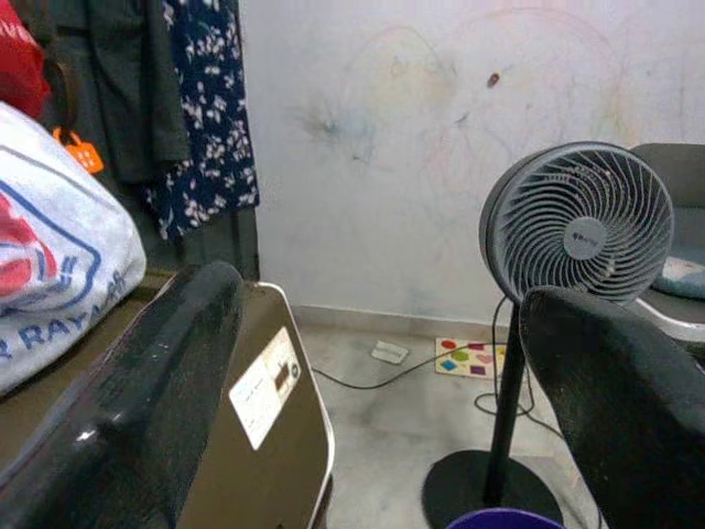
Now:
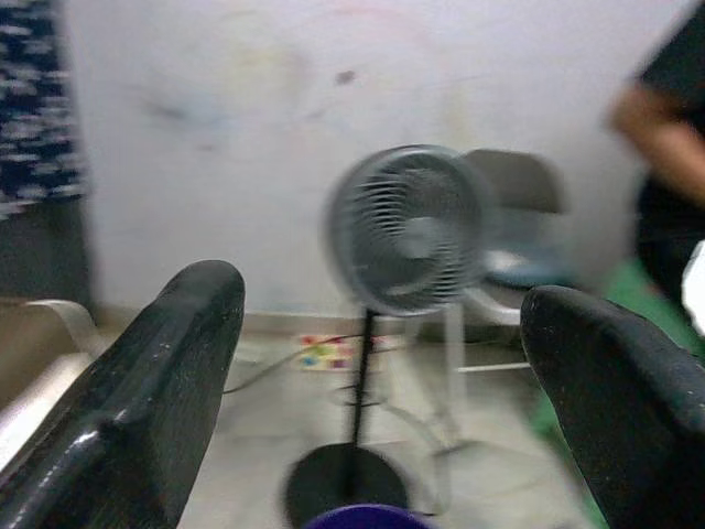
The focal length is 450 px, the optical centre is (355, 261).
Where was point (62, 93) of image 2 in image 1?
[240, 118]
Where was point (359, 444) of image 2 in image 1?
[506, 453]
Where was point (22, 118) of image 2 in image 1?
[212, 141]
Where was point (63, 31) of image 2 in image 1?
[241, 66]
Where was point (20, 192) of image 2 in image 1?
[209, 202]
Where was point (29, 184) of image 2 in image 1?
[215, 196]
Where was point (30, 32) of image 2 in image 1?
[219, 71]
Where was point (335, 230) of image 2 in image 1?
[491, 231]
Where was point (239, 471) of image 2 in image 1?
[383, 464]
